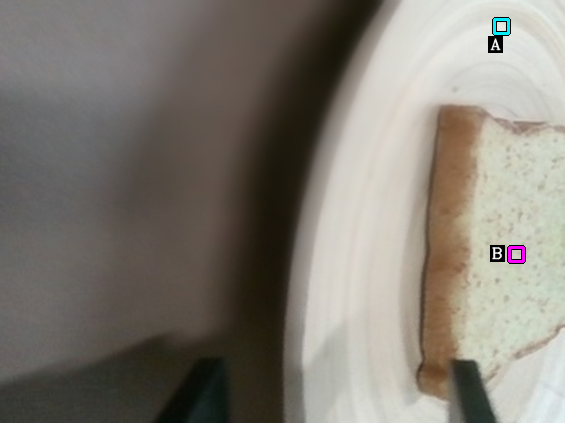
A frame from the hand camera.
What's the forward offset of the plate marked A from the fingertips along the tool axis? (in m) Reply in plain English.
I'd say 0.116 m.
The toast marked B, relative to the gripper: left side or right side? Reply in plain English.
Pretty sure it's right.
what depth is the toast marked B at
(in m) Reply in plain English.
Around 0.281 m.
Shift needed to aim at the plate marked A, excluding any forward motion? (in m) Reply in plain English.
0.064 m right and 0.118 m up, roughly.
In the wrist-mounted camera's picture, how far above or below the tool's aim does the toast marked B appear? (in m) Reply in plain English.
Jog 0.018 m up.
